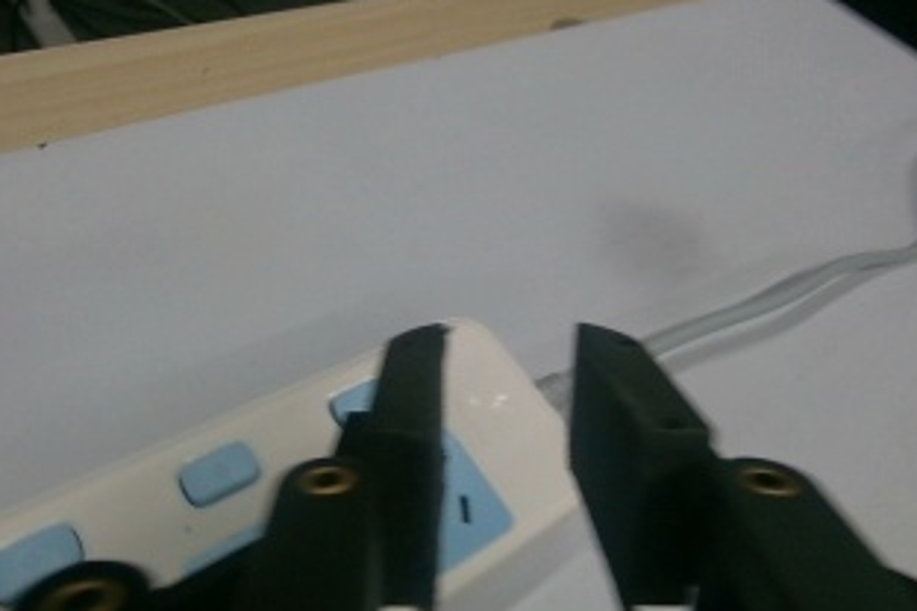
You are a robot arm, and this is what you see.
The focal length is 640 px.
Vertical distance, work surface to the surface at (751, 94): 0.000 metres
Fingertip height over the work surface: 0.097 metres
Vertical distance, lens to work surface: 0.190 metres
